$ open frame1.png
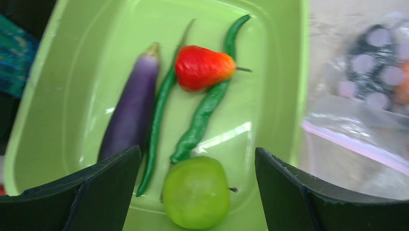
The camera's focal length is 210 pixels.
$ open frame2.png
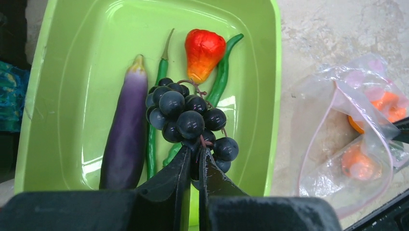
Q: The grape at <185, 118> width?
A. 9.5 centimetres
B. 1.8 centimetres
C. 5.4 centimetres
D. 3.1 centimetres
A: B. 1.8 centimetres
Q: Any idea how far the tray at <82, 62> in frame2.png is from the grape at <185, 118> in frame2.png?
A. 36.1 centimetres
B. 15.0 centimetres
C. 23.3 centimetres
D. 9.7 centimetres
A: C. 23.3 centimetres
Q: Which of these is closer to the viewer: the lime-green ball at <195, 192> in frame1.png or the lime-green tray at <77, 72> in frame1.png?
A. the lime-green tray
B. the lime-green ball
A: B. the lime-green ball
